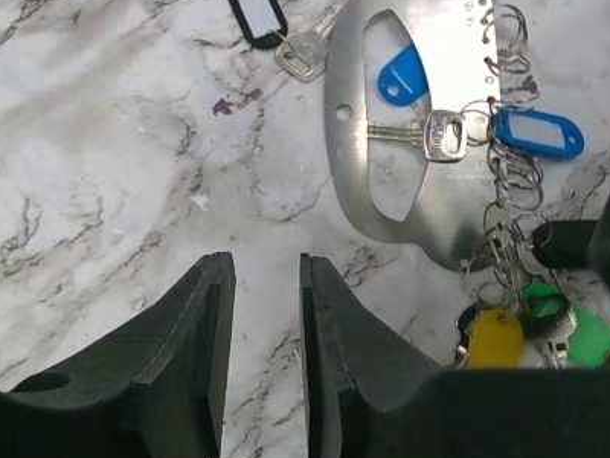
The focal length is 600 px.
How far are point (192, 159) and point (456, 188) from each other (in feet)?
0.407

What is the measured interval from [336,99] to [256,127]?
0.041 metres

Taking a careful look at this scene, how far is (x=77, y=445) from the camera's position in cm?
5.0

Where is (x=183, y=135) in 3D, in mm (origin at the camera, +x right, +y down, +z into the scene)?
(-57, -44, 276)

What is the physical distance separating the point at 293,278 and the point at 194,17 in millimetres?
137

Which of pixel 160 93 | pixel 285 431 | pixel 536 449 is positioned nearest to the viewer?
pixel 536 449

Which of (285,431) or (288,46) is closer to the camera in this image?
(285,431)

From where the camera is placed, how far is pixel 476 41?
29.7cm

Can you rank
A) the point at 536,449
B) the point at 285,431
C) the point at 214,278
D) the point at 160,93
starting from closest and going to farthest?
1. the point at 536,449
2. the point at 214,278
3. the point at 285,431
4. the point at 160,93

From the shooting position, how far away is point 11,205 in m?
0.263

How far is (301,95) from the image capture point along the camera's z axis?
285 mm

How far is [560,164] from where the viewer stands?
289mm

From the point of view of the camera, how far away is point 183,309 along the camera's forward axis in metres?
0.106

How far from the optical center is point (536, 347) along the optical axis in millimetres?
270

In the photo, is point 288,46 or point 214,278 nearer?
point 214,278

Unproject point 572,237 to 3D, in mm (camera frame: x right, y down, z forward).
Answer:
(122, 4, 276)

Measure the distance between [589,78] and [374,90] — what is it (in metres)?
0.111

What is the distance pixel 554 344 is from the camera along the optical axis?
270 millimetres

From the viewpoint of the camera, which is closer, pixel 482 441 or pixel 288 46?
pixel 482 441

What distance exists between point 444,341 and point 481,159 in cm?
8.7

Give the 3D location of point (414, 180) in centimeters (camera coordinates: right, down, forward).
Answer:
(5.1, -2.3, 28.1)

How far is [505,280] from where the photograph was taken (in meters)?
0.275

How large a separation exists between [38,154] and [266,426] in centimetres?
15.8
